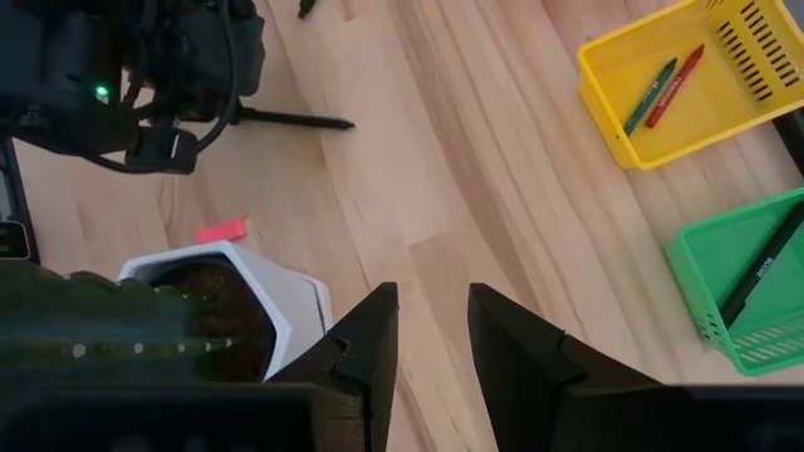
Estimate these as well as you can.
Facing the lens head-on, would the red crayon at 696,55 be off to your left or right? left
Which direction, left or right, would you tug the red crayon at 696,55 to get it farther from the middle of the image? right
